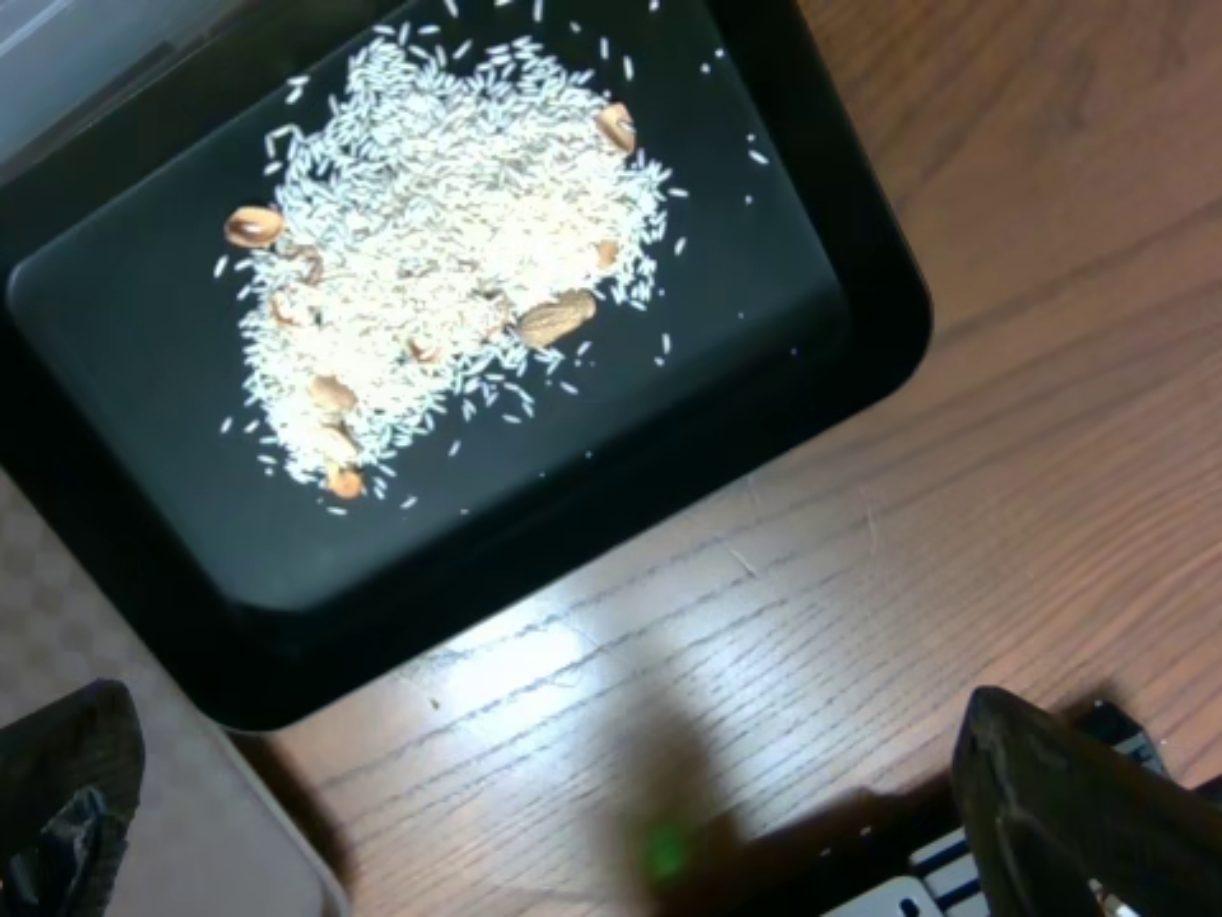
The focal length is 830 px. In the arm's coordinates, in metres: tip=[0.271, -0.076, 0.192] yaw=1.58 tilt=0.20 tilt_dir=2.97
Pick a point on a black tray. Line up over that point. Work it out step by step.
Black tray: pixel (67, 317)
Where the gripper would land: (520, 419)
Gap right in the image ~ -0.155 m
Gap up in the image ~ 0.037 m
Image right, in the arm's axes = (cos(yaw), sin(yaw)) = (cos(1.58), sin(1.58)) = (-0.009, 1.000)
Image up, in the arm's axes = (-sin(yaw), cos(yaw)) = (-1.000, -0.009)
Move = gap right * image right + gap up * image up = -0.155 * (-0.009, 1.000) + 0.037 * (-1.000, -0.009) = (-0.036, -0.155) m
New position = tip + move = (0.271, -0.076) + (-0.036, -0.155) = (0.235, -0.231) m
Length of the move = sqrt((-0.036)**2 + (-0.155)**2) = 0.159 m
Lined up before moving (within 0.02 m)? 0.159 >= 0.02, so no
